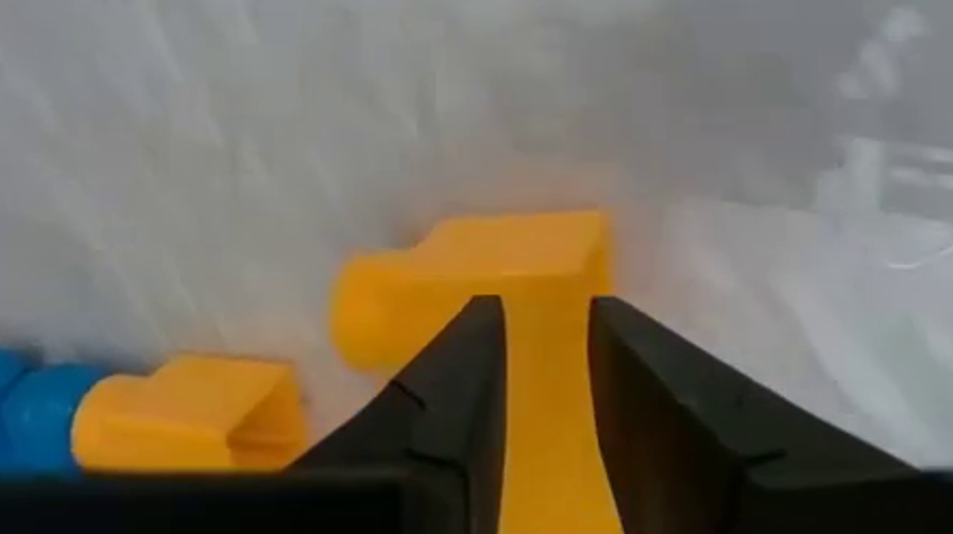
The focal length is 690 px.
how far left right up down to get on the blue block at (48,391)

The offset is 133 millimetres to the left and 61 millimetres down.

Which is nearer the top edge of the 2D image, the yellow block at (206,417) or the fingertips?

The fingertips are nearer the top of the 2D image than the yellow block at (206,417).

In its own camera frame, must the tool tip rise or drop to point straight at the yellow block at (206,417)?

Head down to aim at the yellow block at (206,417).

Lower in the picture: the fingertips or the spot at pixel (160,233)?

In the picture, the fingertips appear lower than the spot at pixel (160,233).

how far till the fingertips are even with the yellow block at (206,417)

About 46 millimetres along the axis.

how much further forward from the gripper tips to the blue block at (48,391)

Close to 70 millimetres.

